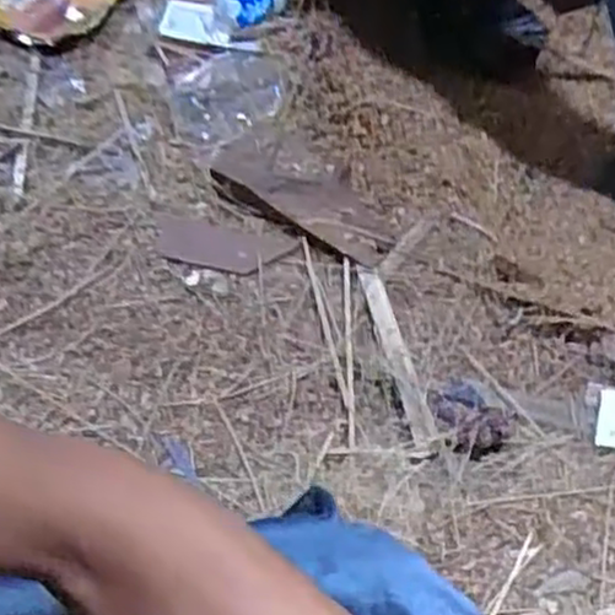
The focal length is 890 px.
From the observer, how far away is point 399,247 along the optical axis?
3.389ft

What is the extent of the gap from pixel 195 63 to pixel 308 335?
0.379m

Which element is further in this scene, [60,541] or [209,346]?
[209,346]

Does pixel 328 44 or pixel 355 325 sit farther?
pixel 328 44

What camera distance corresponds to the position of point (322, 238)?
3.404 feet

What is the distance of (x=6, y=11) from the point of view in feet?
3.856

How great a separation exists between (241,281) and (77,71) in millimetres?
346

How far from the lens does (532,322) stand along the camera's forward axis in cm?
96.6

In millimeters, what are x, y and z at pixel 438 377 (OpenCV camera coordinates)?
(142, 76, 947)

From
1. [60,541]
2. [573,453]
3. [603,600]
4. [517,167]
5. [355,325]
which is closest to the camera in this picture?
[60,541]

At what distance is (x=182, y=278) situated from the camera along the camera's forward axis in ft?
3.336

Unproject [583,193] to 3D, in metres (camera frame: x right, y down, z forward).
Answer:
(0.336, -0.137, 1.085)

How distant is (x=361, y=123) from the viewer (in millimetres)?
1114

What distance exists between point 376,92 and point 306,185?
0.165 meters

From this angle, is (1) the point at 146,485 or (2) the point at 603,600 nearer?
(1) the point at 146,485

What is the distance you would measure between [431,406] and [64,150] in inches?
20.32

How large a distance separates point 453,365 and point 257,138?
1.169ft

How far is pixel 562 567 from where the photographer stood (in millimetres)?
818

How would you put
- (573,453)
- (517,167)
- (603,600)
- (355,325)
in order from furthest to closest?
(517,167), (355,325), (573,453), (603,600)

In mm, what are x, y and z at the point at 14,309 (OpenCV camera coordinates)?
(-308, 7, 979)

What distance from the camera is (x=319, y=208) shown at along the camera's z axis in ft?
3.465

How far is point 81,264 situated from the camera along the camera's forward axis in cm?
101.8

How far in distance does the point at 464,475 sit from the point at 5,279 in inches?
20.97
